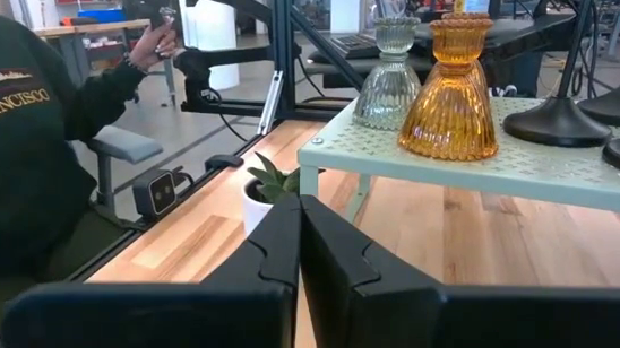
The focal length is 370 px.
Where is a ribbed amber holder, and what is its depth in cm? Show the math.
Position in the image: (448, 128)
Opposite edges: (442, 21), (448, 160)
Span in pixels = sqrt((448 - 442)**2 + (160 - 21)**2) = 139 px
Physical span ~ 9.4 cm
Depth = focal length * physical span / span in pixels = 370 * 9.4 / 139 = 25.0 cm
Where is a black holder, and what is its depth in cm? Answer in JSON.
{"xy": [604, 109], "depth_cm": 30.1}
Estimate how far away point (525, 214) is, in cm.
42.4
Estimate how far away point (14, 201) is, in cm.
65.3
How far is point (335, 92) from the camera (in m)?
0.954
